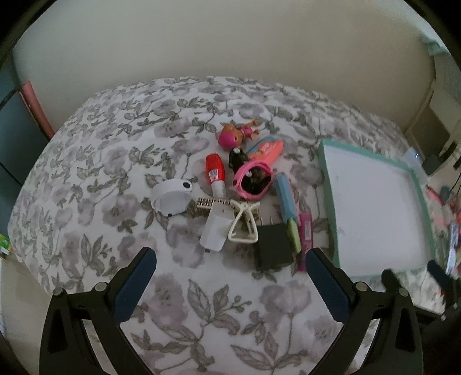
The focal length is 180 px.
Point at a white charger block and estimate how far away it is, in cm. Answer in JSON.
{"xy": [219, 220], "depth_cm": 18.0}
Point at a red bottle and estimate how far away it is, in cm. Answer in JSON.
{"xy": [213, 163], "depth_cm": 25.7}
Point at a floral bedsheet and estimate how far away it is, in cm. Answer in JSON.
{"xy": [209, 314], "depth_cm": 17.5}
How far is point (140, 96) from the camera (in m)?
0.423
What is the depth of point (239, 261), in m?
0.208
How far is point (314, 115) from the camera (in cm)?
35.2
